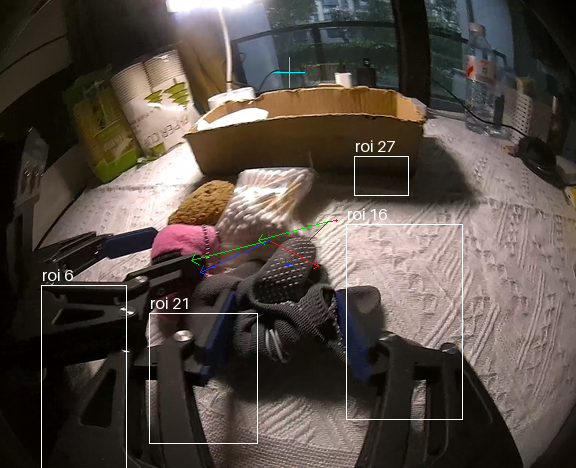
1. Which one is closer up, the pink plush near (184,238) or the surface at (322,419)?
The surface at (322,419).
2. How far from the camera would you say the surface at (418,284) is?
123 millimeters.
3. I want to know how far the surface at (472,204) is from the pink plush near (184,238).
256 millimeters.
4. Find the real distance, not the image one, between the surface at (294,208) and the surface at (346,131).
87 millimeters.
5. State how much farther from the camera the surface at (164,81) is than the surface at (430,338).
203 millimeters.
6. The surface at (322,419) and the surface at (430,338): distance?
75 millimeters.
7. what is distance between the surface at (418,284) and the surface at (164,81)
486 millimeters.
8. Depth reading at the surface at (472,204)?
156 millimeters.
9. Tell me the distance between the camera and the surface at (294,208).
169 millimeters.
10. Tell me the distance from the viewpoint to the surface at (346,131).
179 millimeters.
